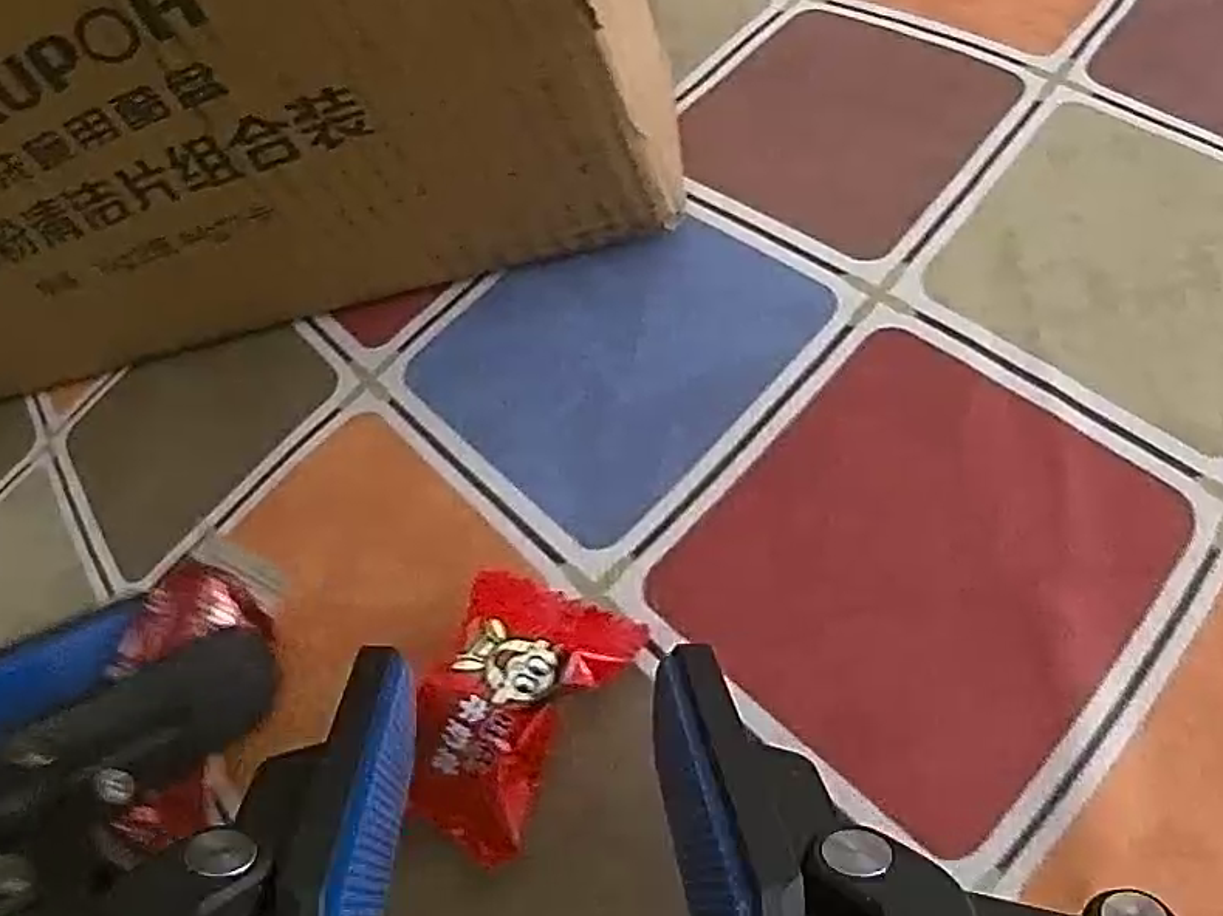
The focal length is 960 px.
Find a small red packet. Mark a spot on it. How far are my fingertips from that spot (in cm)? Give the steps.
Where the fingertips would meet: pixel (535, 681), depth: about 12.9 cm
Small red packet: pixel (534, 645), depth: about 13.7 cm
Forward = object depth - fingertip depth = 13.7 - 12.9 = 0.8 cm
Right of the fingertips: about 0.0 cm
Down from the fingertips: about -0.3 cm
Total distance = sqrt(forward^2 + right^2 + down^2) = sqrt(0.8^2 + 0.0^2 + (-0.3)^2) = 0.9 cm
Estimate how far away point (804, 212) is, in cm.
18.4
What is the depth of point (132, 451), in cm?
22.2
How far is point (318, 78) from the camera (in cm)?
16.0
